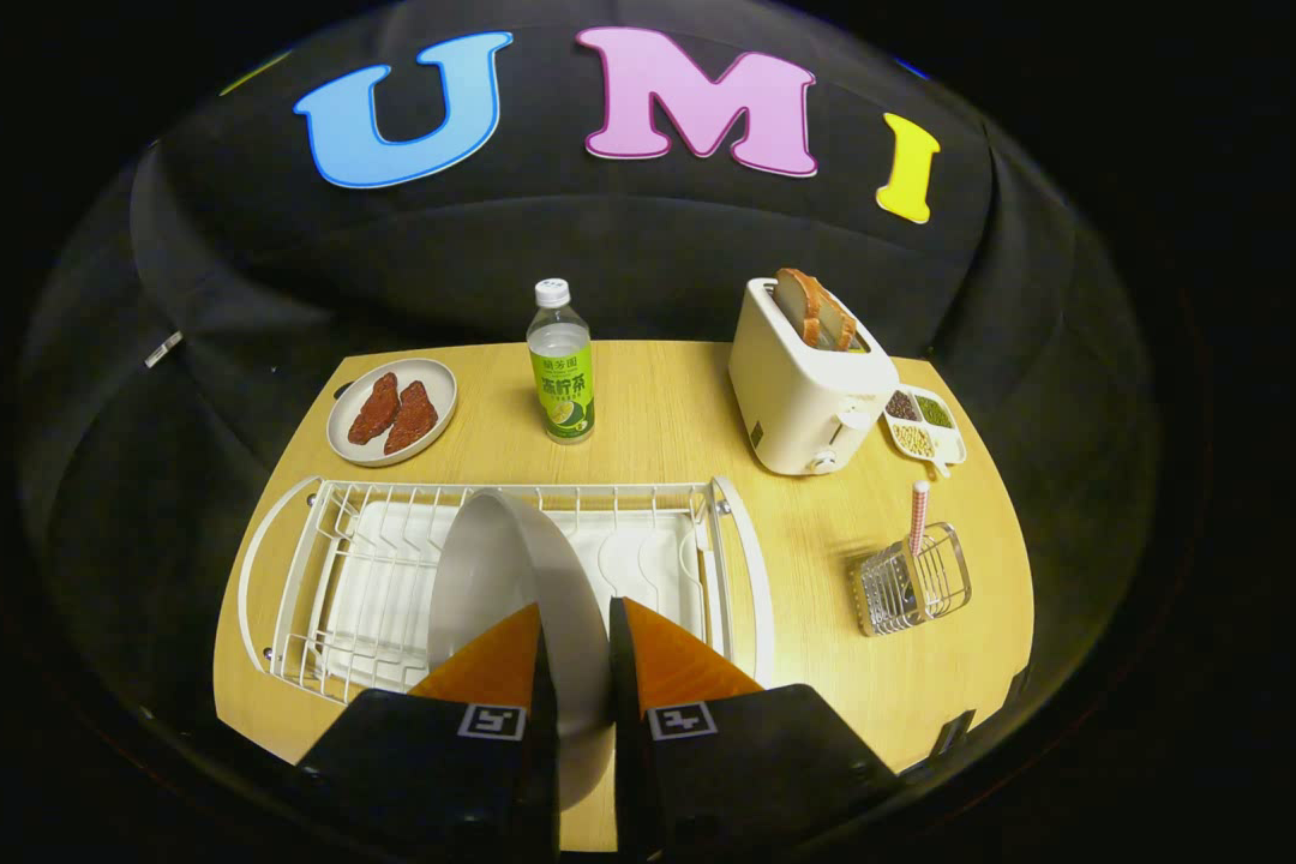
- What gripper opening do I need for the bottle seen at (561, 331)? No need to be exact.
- 6 cm
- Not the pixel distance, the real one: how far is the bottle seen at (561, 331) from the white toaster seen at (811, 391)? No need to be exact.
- 24 cm
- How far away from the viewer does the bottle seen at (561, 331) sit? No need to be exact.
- 35 cm
